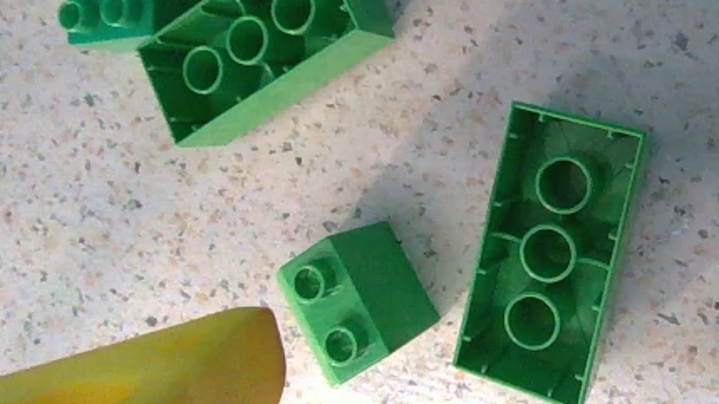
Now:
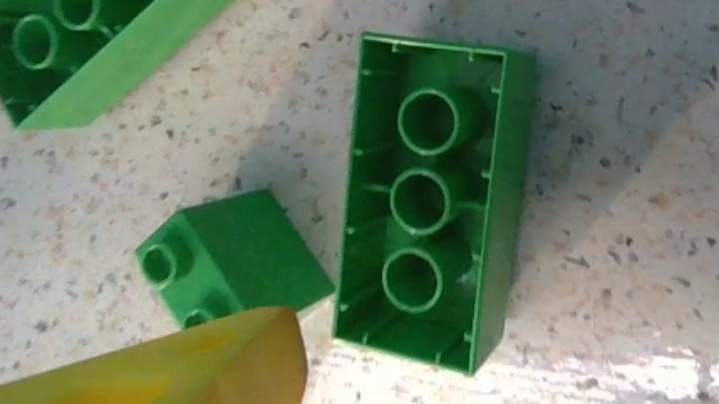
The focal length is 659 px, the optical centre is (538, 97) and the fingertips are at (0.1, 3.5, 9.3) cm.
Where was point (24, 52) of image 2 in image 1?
[192, 78]
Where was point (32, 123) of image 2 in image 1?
[190, 141]
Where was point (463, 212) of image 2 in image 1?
[579, 265]
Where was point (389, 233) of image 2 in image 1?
[505, 276]
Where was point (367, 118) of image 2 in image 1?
[507, 175]
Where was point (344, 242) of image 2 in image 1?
[475, 281]
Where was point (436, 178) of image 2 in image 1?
[565, 234]
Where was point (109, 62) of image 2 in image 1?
[267, 96]
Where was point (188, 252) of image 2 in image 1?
[332, 275]
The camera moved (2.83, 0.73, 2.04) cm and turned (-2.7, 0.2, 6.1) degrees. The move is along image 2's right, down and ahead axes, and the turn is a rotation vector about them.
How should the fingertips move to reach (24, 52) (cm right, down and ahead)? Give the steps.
Match in image 1: (192, 78)
Lens distortion: small
Corrected for the turn = (192, 78) rotated by (2.7, -0.2, -6.1) degrees = (187, 84)
Disparity in x = 187 - 24 = 163 px
Pixels from centre = 187 - 538 = -351 px
Depth = (focal length * move right - pixels from centre * move ahead) / disparity = (659 * 2.83 - (-351) * 2.04) / 163 = (1864.97 - (-716.04)) / 163 = 2581.01 / 163 = 15.8 cm
Right of the camera: about -12.5 cm
Down from the camera: about -1.1 cm
From the fingertips = (right, down, depth) - fingertips = (-12.5, -1.1, 15.8) - (0.1, 3.5, 9.3) = (-12.6, -4.6, 6.5) cm
Between the fingers? no
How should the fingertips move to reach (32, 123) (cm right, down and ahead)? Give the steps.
Match in image 1: (190, 141)
Lens distortion: small
Corrected for the turn = (190, 141) rotated by (2.7, -0.2, -6.1) degrees = (193, 147)
Disparity in x = 193 - 32 = 161 px
Pixels from centre = 193 - 538 = -345 px
Depth = (focal length * move right - pixels from centre * move ahead) / disparity = (659 * 2.83 - (-345) * 2.04) / 161 = (1864.97 - (-703.8)) / 161 = 2568.77 / 161 = 16.0 cm
Right of the camera: about -12.5 cm
Down from the camera: about 0.6 cm
From the fingertips = (right, down, depth) - fingertips = (-12.5, 0.6, 16.0) - (0.1, 3.5, 9.3) = (-12.6, -2.9, 6.7) cm
Between the fingers? no
